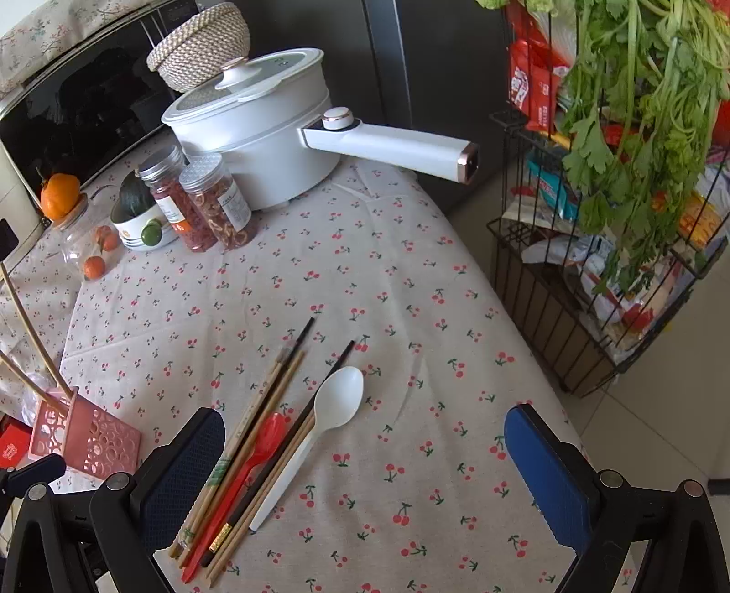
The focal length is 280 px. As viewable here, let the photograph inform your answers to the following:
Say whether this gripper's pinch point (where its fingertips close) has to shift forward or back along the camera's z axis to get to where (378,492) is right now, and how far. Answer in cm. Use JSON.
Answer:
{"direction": "forward", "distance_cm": 9.8}

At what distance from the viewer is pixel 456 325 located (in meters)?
0.300

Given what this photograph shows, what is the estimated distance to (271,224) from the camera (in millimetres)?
436

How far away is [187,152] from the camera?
0.360 meters

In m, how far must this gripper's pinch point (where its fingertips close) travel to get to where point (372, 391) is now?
0.155

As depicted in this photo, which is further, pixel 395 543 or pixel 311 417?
pixel 311 417

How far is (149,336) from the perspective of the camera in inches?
14.16

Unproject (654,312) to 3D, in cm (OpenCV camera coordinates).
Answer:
(31.8, 0.6, 27.2)

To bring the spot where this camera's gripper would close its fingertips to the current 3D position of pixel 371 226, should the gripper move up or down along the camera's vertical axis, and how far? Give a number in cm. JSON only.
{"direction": "up", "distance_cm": 13.4}

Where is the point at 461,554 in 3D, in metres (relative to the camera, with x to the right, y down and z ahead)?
(0.066, 0.174, 0.183)

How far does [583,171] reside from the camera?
0.568ft

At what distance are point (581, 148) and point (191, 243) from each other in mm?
454

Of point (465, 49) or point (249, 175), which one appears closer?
point (249, 175)

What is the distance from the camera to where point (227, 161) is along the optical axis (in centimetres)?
36.0

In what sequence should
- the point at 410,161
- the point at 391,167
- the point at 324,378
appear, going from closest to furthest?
the point at 324,378 → the point at 410,161 → the point at 391,167

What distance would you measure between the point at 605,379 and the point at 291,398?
0.412 metres

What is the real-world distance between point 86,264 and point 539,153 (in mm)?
708

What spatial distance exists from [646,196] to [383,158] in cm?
25.6

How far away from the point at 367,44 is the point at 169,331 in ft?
1.827

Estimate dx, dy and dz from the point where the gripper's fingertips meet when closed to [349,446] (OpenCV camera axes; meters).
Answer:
(-0.015, 0.075, 0.125)

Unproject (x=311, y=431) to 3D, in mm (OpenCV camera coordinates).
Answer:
(-44, 99, 255)

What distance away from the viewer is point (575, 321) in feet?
1.287

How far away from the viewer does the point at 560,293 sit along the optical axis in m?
0.414

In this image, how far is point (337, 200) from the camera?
1.441 feet

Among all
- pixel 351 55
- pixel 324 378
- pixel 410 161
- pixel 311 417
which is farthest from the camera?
pixel 351 55

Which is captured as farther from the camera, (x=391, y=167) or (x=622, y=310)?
(x=391, y=167)

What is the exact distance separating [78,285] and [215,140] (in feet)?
1.748
